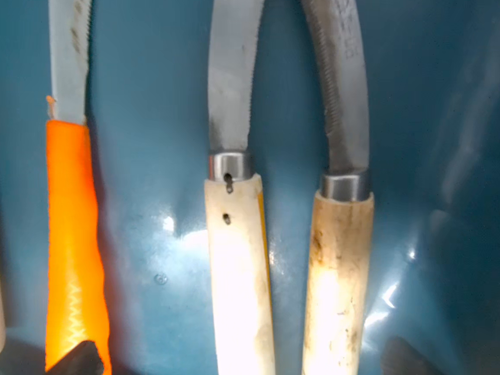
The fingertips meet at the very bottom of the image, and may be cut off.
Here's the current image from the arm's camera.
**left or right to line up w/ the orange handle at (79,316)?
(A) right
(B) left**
(B) left

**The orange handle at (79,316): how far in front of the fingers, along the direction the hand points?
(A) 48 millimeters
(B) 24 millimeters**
(B) 24 millimeters

